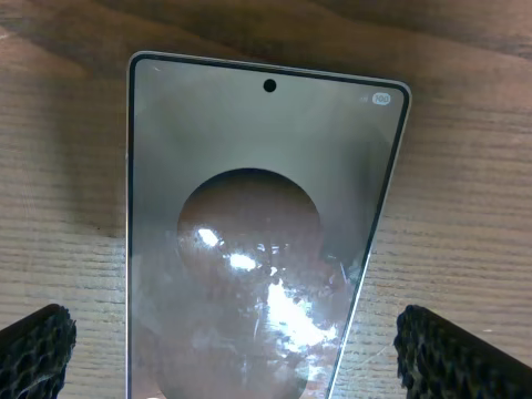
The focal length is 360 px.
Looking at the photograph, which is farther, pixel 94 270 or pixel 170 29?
pixel 94 270

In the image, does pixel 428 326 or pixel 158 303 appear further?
pixel 158 303

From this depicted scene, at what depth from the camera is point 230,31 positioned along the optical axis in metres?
0.10

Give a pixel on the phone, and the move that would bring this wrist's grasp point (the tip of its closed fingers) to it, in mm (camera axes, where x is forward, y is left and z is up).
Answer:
[257, 222], offset (16, -6, 27)

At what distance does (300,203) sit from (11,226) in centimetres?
9.6

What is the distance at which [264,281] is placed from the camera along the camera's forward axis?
11.9cm

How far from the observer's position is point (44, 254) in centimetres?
11.9

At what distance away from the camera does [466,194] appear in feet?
0.40

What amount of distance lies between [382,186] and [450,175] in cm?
2.8

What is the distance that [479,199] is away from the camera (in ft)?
0.41

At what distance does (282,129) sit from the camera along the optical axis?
0.329 feet

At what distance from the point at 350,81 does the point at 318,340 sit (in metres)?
0.09

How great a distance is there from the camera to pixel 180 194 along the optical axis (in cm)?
10.6

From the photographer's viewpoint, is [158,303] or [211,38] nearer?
[211,38]

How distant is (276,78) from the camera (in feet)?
0.31

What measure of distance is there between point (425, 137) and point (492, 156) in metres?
0.02

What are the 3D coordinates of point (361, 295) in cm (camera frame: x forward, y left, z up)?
(13.4, -3.5, -3.5)

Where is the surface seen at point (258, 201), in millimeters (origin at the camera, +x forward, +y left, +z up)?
(108, 2, -1)
